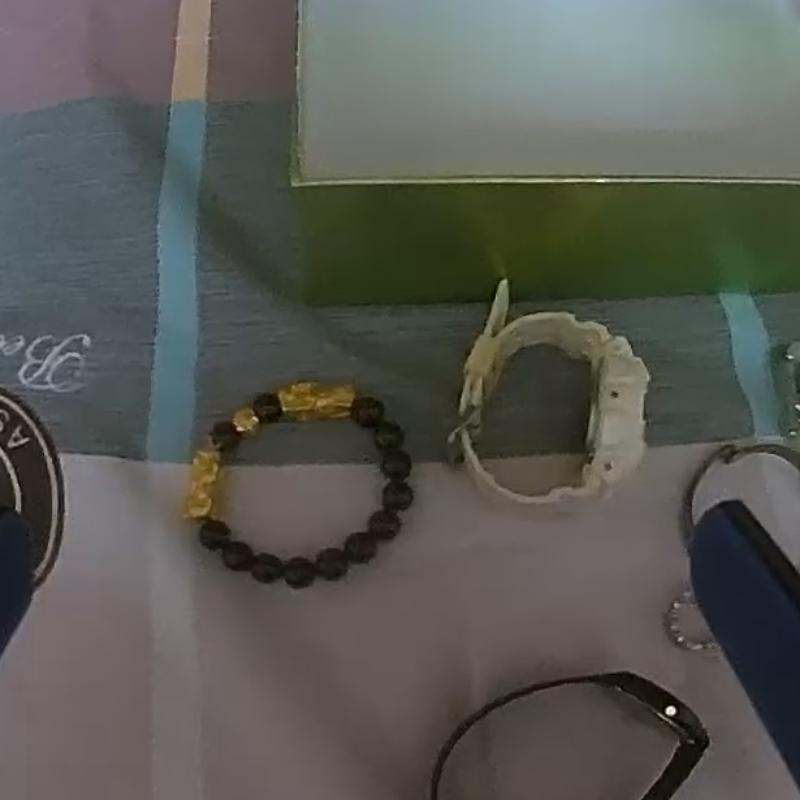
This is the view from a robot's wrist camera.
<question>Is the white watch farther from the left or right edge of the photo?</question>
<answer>left</answer>
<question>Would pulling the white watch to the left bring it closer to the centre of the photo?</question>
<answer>yes</answer>
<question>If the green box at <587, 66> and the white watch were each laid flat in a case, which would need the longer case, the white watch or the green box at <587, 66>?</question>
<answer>the green box</answer>
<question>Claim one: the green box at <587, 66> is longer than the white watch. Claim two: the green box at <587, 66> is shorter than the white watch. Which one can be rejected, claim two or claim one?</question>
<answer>claim two</answer>
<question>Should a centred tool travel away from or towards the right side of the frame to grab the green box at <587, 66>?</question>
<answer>towards</answer>
